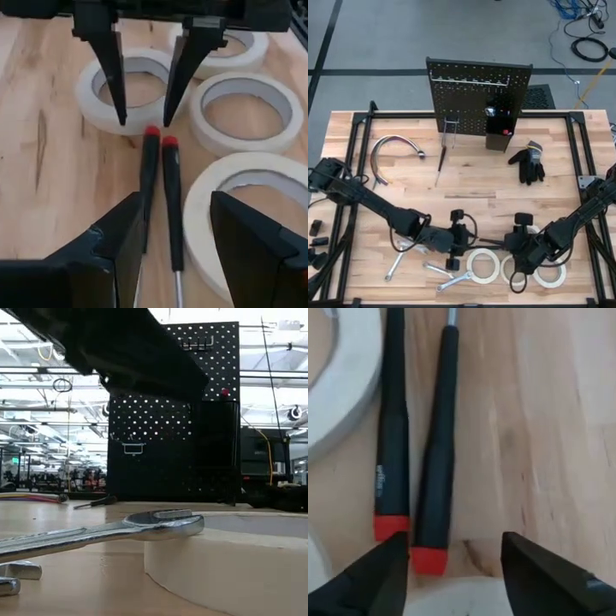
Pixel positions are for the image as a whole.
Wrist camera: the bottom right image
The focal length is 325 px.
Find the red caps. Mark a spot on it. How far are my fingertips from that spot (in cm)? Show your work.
Where the fingertips would meet: pixel (456, 541), depth ≈ 10.9 cm
Red caps: pixel (426, 559), depth ≈ 12.2 cm
Ahead = object depth − fingertip depth = 12.2 − 10.9 = 1.3 cm
Right of the fingertips ≈ -1.0 cm
Down from the fingertips ≈ 0.9 cm
Straight-line distance = √(ahead² + right² + down²) = √(1.3² + (-1.0)² + 0.9²) = 1.9 cm
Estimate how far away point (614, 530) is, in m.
0.148
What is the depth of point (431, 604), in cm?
11.4
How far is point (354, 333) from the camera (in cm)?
12.8
